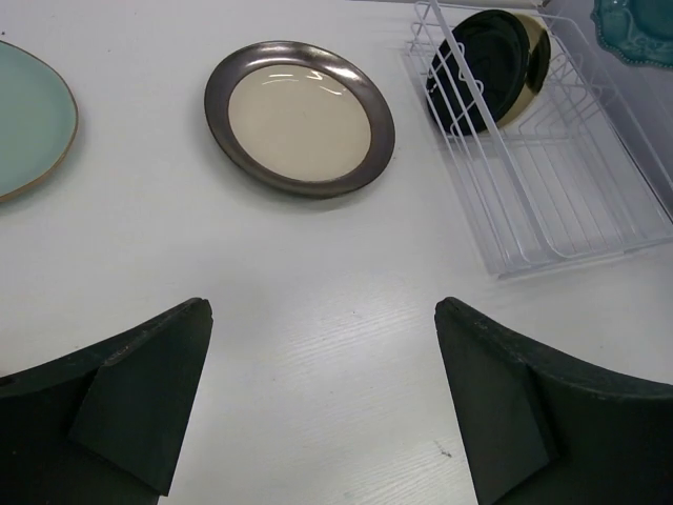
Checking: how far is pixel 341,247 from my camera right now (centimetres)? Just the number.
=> 45.0
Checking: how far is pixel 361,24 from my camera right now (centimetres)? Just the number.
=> 60.6
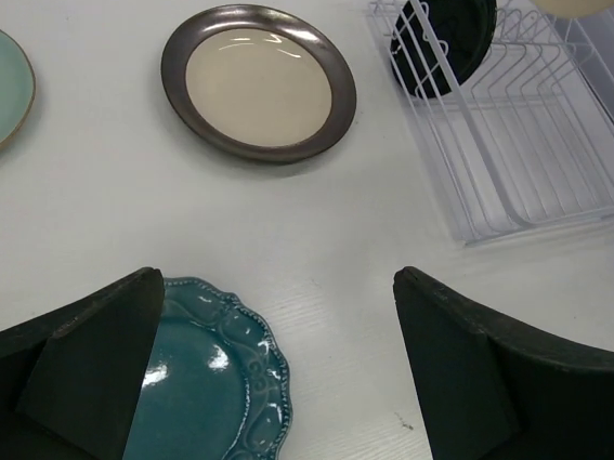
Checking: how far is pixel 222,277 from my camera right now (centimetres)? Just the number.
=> 40.3
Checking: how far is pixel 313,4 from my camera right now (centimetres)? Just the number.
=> 58.5
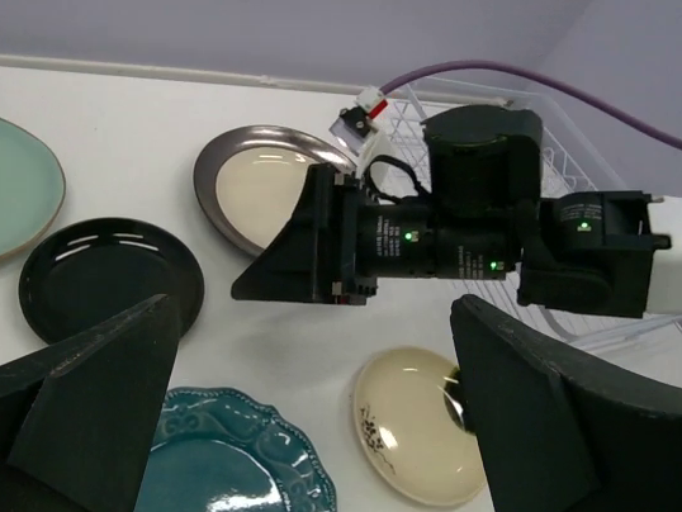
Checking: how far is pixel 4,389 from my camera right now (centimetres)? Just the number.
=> 7.6
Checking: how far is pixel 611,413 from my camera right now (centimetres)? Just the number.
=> 6.3
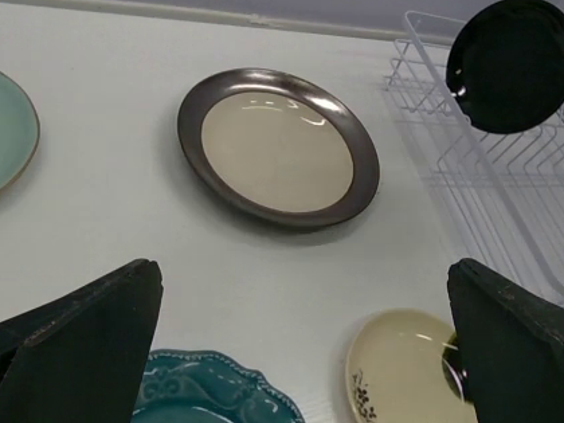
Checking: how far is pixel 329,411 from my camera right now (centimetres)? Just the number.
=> 43.2
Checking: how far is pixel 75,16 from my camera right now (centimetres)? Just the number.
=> 60.8
